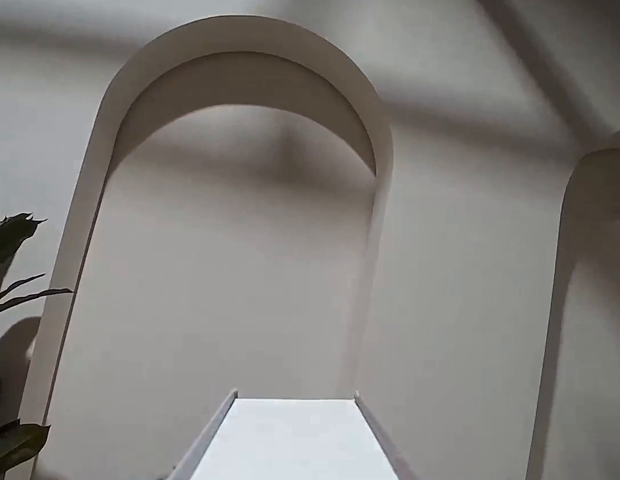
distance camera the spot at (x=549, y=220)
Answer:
1.54 meters
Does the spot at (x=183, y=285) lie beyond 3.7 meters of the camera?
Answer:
no
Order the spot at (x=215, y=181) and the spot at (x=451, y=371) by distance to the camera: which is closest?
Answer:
the spot at (x=451, y=371)
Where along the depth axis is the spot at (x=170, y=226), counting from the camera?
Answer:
1.61 meters
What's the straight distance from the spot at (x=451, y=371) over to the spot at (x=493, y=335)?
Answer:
0.15 meters
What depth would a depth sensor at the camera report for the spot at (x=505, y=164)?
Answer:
1.57 meters
